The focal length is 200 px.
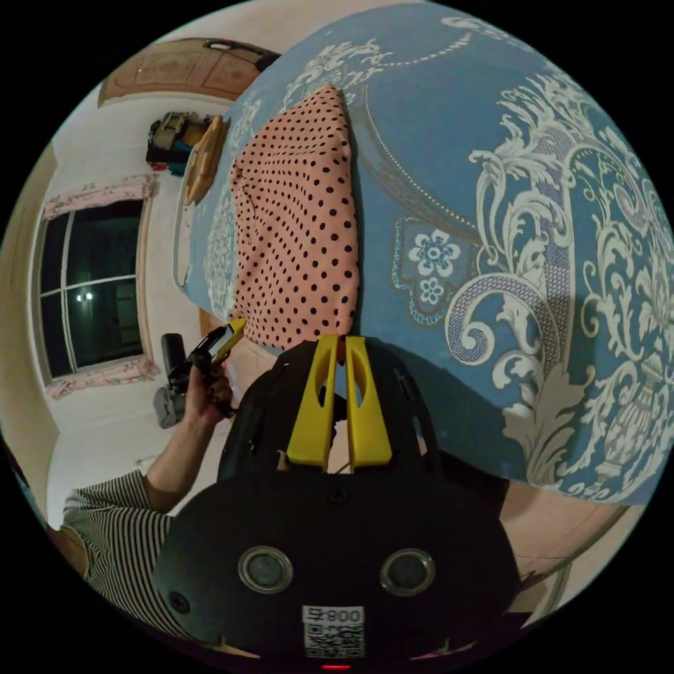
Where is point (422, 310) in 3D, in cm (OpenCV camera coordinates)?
(7.8, -3.2, 17.4)

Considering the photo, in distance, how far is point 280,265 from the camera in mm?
258

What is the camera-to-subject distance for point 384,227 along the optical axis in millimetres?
185

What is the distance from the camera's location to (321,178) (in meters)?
0.18

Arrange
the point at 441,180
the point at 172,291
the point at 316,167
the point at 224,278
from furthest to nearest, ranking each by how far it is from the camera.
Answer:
the point at 172,291 > the point at 224,278 > the point at 316,167 > the point at 441,180

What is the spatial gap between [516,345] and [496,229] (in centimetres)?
9.7

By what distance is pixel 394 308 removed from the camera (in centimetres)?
19.3

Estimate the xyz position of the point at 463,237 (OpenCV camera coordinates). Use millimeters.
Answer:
(108, -93, 137)

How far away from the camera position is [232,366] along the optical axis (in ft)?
8.75

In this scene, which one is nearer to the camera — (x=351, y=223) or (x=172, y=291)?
(x=351, y=223)

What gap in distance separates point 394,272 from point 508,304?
11.1 centimetres

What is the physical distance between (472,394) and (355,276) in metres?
0.17

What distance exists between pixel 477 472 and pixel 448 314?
16.9cm

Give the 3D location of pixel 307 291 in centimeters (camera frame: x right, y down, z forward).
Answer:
(-3.9, -6.4, 23.4)

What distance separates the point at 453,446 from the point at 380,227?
24.4cm

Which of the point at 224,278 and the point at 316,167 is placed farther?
the point at 224,278

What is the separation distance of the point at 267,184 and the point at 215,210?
1.772 ft

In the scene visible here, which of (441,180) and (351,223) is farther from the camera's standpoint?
(351,223)

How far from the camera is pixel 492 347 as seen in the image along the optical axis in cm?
13.5

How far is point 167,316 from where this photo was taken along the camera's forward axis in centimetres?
245.0

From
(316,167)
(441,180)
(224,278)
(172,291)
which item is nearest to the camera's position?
(441,180)

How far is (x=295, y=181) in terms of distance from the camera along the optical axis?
8.53 inches

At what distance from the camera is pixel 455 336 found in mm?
157
